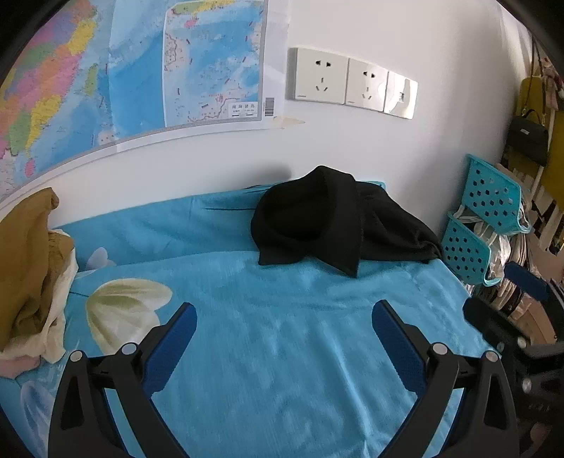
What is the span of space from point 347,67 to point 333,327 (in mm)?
362

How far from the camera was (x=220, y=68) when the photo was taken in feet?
0.686

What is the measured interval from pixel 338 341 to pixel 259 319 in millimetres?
84

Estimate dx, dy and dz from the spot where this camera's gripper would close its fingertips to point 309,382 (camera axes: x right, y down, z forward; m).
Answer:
(0.024, 0.094, 0.034)

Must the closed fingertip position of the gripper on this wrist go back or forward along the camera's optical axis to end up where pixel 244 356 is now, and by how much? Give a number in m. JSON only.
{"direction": "forward", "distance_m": 0.051}

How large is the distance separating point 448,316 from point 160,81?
48.3cm

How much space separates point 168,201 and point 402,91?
45.4 centimetres

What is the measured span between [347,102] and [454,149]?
1.238 ft

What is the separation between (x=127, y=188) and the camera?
10.86 inches

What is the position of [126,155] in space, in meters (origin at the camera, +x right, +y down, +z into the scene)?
(-0.235, -0.126, 0.243)

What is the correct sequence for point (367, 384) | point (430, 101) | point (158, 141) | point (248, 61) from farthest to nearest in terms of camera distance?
point (430, 101) > point (158, 141) > point (248, 61) > point (367, 384)

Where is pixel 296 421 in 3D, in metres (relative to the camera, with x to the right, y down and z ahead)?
(0.011, 0.153, 0.137)

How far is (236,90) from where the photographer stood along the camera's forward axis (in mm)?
239

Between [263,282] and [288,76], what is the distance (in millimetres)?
281

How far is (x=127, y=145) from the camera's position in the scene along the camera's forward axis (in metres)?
0.233

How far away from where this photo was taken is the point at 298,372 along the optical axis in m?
0.173

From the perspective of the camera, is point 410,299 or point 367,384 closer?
point 367,384

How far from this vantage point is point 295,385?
0.535 feet

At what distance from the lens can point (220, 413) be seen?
5.40 inches

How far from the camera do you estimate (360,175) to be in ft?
1.318

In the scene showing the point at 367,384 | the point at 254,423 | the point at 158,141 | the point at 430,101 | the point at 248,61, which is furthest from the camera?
the point at 430,101

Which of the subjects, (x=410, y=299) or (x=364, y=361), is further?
(x=410, y=299)

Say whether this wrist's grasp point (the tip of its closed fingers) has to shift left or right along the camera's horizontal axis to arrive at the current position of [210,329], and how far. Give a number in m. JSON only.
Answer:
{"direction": "left", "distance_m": 0.074}

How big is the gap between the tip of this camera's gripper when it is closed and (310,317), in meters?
0.103

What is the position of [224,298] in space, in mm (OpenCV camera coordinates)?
(-66, 64, 228)

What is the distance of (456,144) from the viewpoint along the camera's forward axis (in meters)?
0.400
